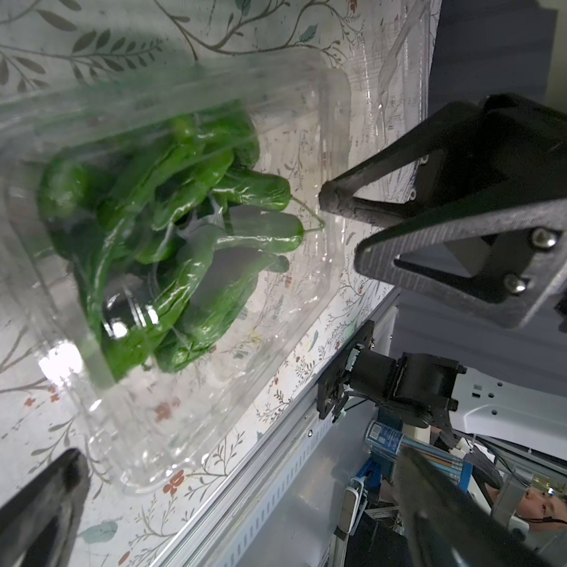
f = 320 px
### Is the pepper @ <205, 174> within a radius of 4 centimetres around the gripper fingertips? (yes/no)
No

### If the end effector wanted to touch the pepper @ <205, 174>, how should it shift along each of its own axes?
1.4 centimetres to the left, 6.5 centimetres up, 8.0 centimetres forward

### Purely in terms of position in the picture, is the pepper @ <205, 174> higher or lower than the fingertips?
Higher

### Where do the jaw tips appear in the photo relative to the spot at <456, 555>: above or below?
Above

